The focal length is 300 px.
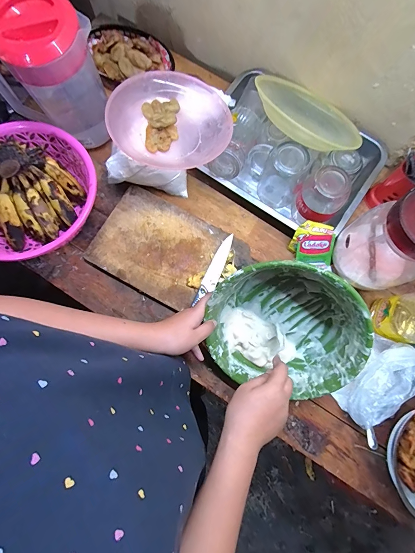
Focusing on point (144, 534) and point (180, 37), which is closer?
point (144, 534)

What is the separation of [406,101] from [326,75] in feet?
0.493

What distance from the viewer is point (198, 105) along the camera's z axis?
57.1 centimetres

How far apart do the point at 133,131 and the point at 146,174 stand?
0.082m

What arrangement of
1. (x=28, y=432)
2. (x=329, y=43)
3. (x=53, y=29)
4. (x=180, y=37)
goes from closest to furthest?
(x=28, y=432), (x=53, y=29), (x=329, y=43), (x=180, y=37)

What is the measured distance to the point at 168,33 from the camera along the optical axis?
0.704m

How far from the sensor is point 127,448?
0.840ft

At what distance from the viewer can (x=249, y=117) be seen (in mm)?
583

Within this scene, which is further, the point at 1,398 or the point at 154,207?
the point at 154,207

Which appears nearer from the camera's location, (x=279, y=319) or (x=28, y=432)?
(x=28, y=432)

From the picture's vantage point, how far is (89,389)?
0.852 ft

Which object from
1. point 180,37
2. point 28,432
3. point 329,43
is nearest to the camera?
point 28,432

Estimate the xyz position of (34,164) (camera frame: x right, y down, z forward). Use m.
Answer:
(-0.296, -0.191, 0.507)

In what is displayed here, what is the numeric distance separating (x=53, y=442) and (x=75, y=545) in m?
0.061

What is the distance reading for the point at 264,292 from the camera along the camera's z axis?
513 mm

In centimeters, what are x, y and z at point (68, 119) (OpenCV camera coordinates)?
(-26.9, -30.4, 57.4)

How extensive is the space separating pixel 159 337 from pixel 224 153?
1.121ft

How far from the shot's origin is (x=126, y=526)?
0.202 m

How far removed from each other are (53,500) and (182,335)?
25.4cm

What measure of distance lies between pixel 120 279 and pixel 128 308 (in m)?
0.056

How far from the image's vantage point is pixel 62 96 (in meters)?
0.529

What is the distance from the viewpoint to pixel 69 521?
18.5 centimetres

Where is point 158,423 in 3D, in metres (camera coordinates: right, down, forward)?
(-0.056, 0.166, 0.335)
